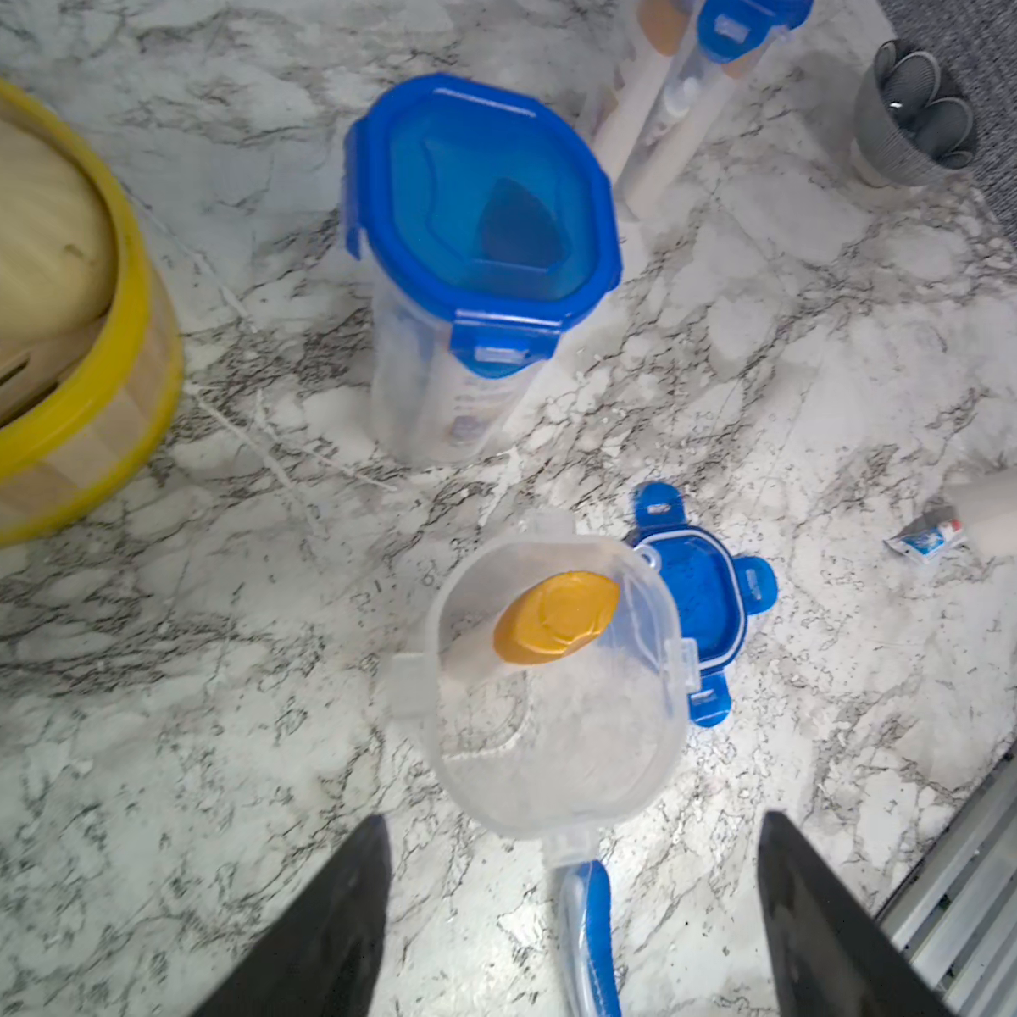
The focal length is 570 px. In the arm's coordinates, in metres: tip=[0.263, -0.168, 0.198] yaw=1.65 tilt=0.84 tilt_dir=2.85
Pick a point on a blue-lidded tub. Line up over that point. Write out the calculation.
Blue-lidded tub: pixel (480, 224)
Where the gripper would land: (411, 755)
Error right in the image ≈ -0.010 m (measured parallel to the ground, though from here the point appears right of the landing spot)
Error up in the image ≈ 0.150 m
Image right, in the arm's axes = (cos(yaw), sin(yaw)) = (cos(1.65), sin(1.65)) = (-0.079, 0.997)
Image up, in the arm's axes = (-sin(yaw), cos(yaw)) = (-0.997, -0.079)
Move = error right · image right + error up · image up = -0.010 · (-0.079, 0.997) + 0.150 · (-0.997, -0.079) = (-0.149, -0.022) m
Target = tip + move = (0.263, -0.168) + (-0.149, -0.022) = (0.114, -0.190) m
Distance to move = √((-0.149)² + (-0.022)²) = 0.151 m
Lined up already (within 0.02 m)? 0.151 ≥ 0.02, so no
